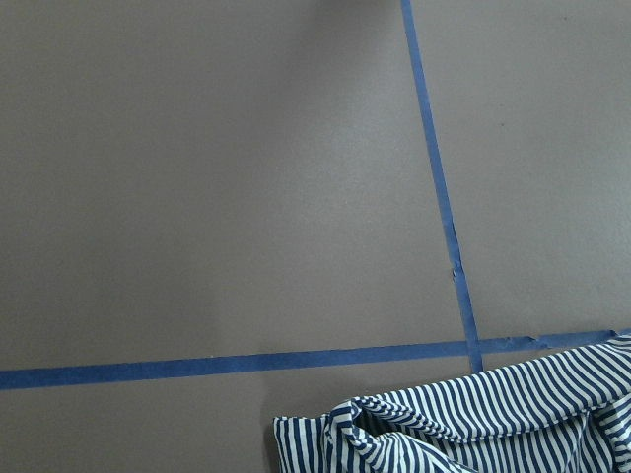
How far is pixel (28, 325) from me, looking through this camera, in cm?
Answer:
It's about 25.6 cm away.
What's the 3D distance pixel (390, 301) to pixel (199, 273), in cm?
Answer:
Approximately 13.0 cm.
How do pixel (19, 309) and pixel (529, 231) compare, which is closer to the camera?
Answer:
Pixel (19, 309), I think.
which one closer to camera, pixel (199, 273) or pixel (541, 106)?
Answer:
Pixel (199, 273).
